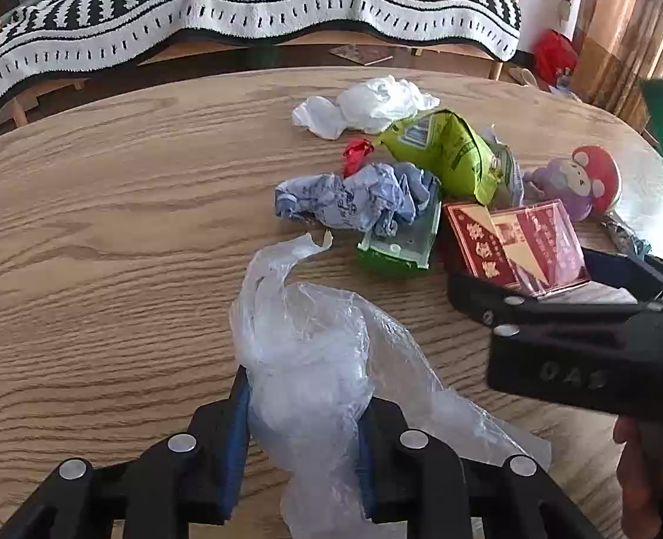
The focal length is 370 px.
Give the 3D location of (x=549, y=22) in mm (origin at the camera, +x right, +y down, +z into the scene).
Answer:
(1467, -1598, 1636)

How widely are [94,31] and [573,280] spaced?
1.027 metres

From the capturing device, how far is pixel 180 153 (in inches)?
9.44

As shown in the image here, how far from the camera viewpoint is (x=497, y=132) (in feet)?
1.018

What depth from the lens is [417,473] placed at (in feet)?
0.223

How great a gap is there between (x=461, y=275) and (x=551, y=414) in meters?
0.091

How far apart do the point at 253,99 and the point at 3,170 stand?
0.247 metres

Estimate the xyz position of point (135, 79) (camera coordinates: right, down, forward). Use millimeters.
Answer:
(-770, -785, 1178)

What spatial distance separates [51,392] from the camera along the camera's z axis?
0.131 metres

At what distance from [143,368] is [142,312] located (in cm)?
3.1

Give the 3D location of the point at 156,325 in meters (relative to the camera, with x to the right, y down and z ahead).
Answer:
(-0.085, 0.027, 0.161)

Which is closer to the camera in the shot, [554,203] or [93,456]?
[93,456]

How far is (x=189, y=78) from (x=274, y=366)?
141.9cm

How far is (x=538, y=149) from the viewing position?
0.308m

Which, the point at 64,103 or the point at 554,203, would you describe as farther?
the point at 64,103

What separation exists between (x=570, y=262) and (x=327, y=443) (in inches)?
6.96

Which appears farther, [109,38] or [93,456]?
[109,38]

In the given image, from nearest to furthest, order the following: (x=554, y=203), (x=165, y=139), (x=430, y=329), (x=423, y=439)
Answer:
(x=423, y=439)
(x=430, y=329)
(x=554, y=203)
(x=165, y=139)

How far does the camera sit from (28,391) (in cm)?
12.9

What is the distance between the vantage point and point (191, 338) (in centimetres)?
16.0

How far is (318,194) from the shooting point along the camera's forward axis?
0.184 m

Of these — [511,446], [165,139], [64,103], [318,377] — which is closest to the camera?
[318,377]

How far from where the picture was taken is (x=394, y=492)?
0.065 m
